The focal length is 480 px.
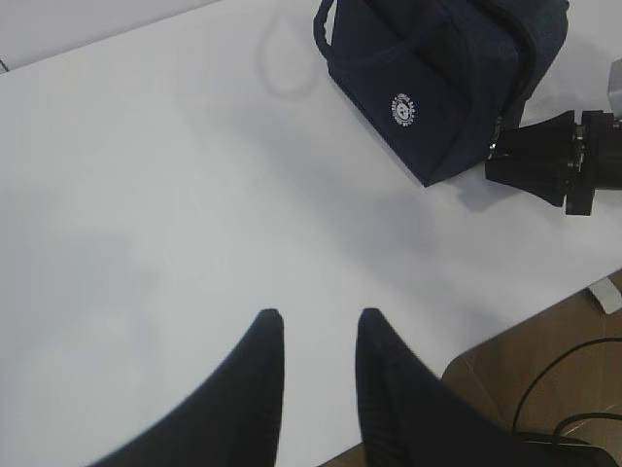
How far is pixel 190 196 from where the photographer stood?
566 mm

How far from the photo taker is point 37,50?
2.172ft

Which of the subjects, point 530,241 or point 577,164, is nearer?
point 577,164

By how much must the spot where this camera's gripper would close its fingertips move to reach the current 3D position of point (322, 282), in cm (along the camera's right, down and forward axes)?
(0.9, 3.3, 38.8)

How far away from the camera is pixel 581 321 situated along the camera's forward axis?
121.0 cm

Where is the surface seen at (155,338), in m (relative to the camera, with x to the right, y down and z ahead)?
(-0.159, 0.122, 0.488)

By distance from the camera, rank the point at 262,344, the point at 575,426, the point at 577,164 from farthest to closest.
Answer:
the point at 575,426 → the point at 577,164 → the point at 262,344

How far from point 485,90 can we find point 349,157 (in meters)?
0.189

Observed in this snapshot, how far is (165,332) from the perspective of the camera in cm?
49.0

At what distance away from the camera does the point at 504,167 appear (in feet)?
1.535

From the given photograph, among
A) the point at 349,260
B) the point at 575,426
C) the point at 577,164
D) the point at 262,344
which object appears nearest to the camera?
the point at 262,344

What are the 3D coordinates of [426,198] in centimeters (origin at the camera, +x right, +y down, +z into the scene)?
(13.2, -2.2, 54.9)

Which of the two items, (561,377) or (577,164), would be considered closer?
(577,164)

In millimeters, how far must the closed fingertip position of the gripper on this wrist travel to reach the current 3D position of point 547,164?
374

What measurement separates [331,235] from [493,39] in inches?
9.79

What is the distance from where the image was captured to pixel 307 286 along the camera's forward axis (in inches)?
19.92

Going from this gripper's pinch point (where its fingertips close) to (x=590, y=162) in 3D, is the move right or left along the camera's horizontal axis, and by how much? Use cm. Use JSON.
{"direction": "right", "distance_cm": 22.8}

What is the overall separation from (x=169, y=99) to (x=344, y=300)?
35.9cm

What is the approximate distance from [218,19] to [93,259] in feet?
1.294

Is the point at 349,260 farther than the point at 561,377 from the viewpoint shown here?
No

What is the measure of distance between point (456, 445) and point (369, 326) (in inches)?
1.66

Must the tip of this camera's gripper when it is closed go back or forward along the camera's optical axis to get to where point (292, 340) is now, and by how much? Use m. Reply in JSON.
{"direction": "forward", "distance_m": 0.361}

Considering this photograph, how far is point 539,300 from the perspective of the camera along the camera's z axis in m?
0.489

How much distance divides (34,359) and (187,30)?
477mm

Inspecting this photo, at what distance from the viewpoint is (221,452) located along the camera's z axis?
0.206 ft

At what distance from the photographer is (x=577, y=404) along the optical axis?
1147 mm

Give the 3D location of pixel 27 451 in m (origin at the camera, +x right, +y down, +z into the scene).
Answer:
(-0.262, 0.215, 0.443)
